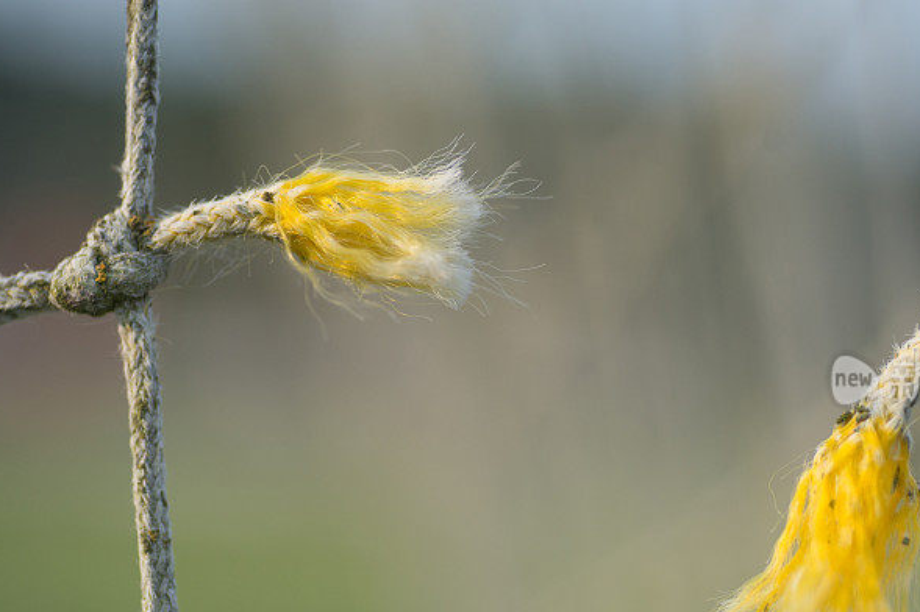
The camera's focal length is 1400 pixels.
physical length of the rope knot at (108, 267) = 1.5cm.
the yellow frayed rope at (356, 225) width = 1.3cm.
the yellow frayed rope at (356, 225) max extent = 3.6cm.
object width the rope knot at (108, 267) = 1.0cm.
